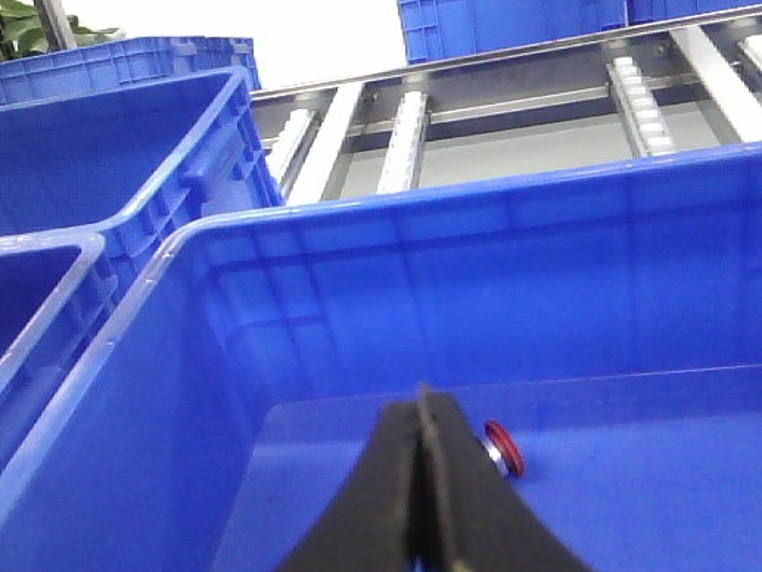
**Question:** Robot, how far forward along the gripper's pointing direction is the blue crate @ 663,322 from your fingertips (inches)? Answer in JSON.
**Answer:** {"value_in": 13.0}

**Question:** Relative to my fingertips, how far to the side is the blue crate @ 663,322 (inches)? Answer in JSON. Positive means right.
**Answer:** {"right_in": 6.4}

